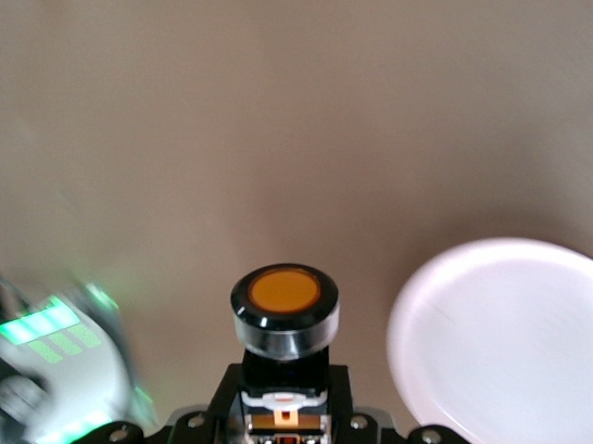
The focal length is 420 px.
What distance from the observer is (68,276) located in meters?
0.59

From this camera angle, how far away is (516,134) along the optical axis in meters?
0.28

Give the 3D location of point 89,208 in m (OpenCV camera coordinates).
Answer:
(-0.262, -0.016, 0.545)

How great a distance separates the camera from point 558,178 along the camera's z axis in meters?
0.27

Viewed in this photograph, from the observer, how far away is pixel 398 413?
35.8 centimetres

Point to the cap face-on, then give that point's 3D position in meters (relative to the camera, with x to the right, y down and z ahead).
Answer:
(285, 295), at (-0.004, 0.024, 0.134)

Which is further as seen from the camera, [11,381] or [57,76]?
[57,76]

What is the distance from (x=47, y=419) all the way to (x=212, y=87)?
0.41 meters

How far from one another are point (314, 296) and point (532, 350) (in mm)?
241

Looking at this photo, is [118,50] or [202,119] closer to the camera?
[202,119]

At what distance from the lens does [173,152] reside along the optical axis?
45.5 centimetres

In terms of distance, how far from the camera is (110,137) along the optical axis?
50.5 centimetres

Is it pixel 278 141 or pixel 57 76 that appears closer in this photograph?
pixel 278 141

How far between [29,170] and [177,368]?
353mm

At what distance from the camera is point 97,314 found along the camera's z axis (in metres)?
0.57

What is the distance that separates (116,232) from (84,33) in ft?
0.77

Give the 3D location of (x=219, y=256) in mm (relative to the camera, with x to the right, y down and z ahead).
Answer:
(-79, 36, 441)

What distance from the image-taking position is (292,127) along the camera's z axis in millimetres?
375
